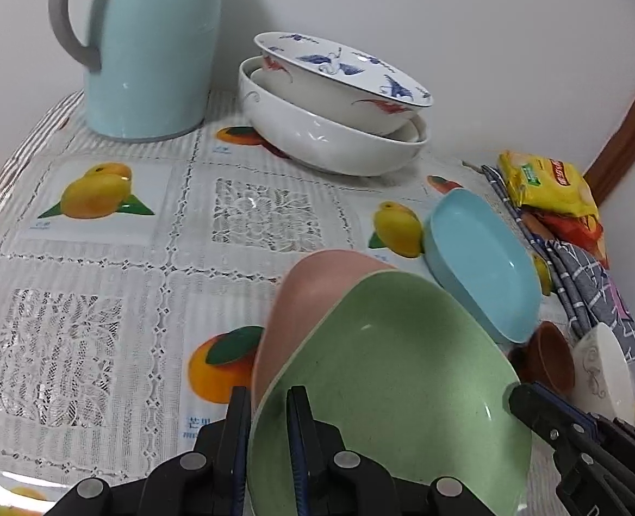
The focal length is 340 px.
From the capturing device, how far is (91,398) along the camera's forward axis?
0.404 feet

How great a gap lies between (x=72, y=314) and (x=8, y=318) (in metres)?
0.043

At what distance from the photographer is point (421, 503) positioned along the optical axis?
0.062 metres

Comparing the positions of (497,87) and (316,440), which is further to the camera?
(497,87)

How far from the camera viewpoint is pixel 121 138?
0.830 ft

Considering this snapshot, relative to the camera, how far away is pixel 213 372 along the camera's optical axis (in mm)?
157

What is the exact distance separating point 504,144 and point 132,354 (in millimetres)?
622

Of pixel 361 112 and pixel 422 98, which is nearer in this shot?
pixel 361 112

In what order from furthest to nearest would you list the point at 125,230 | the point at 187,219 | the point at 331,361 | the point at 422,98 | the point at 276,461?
the point at 422,98
the point at 187,219
the point at 125,230
the point at 331,361
the point at 276,461

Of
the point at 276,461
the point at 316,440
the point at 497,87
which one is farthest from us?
the point at 497,87

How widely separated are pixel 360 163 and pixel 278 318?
0.545 ft

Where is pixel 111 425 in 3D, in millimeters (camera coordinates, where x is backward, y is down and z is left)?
(-120, 76, 96)

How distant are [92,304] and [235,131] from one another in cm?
22.5

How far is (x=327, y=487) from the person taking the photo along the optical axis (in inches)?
2.57

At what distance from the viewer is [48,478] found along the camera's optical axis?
8.9 centimetres

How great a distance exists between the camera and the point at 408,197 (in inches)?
13.12

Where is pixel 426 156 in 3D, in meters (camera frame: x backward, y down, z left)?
(-0.446, -0.147, -0.157)

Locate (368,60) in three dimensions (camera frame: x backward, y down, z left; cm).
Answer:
(-34.8, -23.8, -6.9)

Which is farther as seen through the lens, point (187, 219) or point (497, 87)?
point (497, 87)

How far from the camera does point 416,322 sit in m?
0.169

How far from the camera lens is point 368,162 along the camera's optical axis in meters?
0.273

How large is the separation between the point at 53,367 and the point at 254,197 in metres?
0.185

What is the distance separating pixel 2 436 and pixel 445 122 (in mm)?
597
